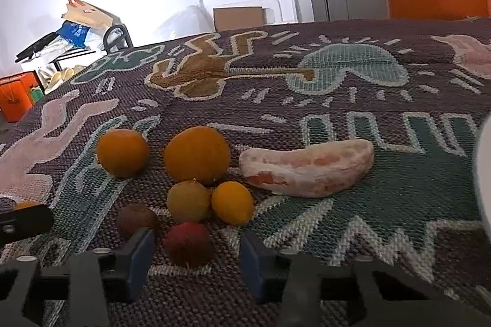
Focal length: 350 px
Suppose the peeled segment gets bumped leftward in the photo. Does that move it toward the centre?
Yes.
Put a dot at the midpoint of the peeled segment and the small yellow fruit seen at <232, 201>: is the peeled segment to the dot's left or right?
Right.
